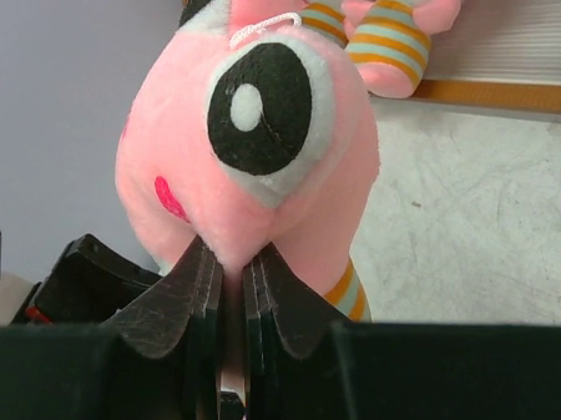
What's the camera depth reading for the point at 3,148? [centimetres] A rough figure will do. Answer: 61
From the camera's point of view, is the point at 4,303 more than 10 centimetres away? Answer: yes
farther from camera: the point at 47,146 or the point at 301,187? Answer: point at 47,146
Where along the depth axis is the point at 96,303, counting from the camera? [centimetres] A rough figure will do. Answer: 30
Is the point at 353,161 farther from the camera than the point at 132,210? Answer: no
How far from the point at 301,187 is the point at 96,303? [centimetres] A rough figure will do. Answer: 23
